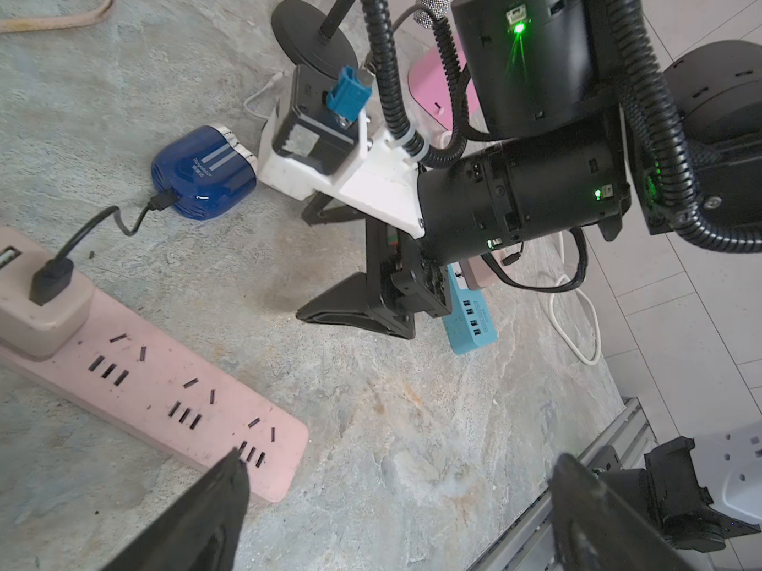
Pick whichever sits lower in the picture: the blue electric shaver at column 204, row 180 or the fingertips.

The fingertips

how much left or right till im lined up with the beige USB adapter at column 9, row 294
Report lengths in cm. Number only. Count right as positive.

-16.8

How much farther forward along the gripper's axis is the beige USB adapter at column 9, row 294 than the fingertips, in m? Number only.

0.073

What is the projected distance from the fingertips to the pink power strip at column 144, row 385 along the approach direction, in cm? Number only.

8.7

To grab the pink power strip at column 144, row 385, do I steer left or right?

left

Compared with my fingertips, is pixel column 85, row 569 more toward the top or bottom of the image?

Bottom

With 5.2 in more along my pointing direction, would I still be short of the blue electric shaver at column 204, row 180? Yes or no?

Yes

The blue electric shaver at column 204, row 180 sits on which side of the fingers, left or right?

left

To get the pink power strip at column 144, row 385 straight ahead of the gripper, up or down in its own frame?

down

